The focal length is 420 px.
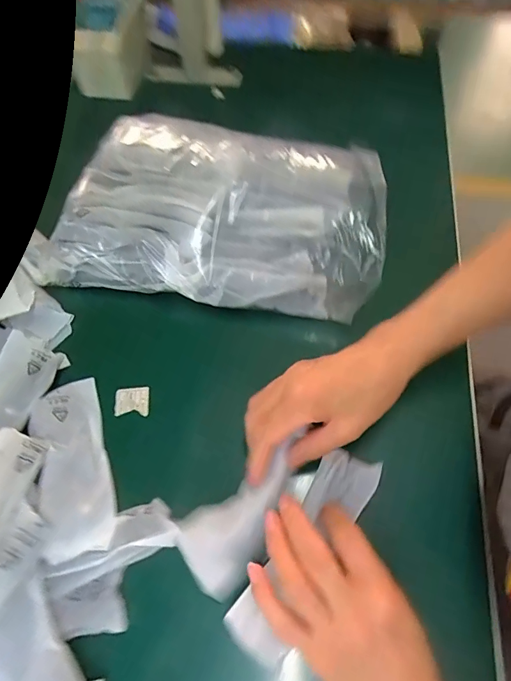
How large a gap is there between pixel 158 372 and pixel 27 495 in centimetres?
30.7

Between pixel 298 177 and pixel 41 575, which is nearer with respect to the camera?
pixel 41 575

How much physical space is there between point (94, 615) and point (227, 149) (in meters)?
0.407

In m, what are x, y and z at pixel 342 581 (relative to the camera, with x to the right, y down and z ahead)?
(0.054, 0.149, 0.256)

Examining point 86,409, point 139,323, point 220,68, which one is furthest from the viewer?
point 139,323

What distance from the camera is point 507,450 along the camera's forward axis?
1.112 ft

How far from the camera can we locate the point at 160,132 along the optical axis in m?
0.395

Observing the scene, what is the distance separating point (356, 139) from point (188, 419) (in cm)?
56.2

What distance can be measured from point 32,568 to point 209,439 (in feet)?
1.122

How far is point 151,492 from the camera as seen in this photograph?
0.593m

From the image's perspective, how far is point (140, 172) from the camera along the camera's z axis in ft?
1.281

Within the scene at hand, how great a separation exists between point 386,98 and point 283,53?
0.170 m

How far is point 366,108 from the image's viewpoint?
0.660 m

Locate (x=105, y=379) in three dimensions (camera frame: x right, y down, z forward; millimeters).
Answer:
(-214, 56, 594)

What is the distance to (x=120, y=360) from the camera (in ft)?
1.946

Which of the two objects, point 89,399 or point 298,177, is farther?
point 298,177

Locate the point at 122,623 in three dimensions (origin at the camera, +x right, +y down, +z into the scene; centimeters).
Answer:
(-9.2, 19.5, 28.7)

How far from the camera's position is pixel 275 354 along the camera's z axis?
581 millimetres

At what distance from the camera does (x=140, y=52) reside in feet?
1.563

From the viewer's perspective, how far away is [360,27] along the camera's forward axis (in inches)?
21.66

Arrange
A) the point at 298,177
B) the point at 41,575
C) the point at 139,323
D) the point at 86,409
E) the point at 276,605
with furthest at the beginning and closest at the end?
1. the point at 139,323
2. the point at 298,177
3. the point at 86,409
4. the point at 41,575
5. the point at 276,605

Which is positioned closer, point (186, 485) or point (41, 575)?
point (41, 575)

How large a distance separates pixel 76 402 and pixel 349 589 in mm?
255
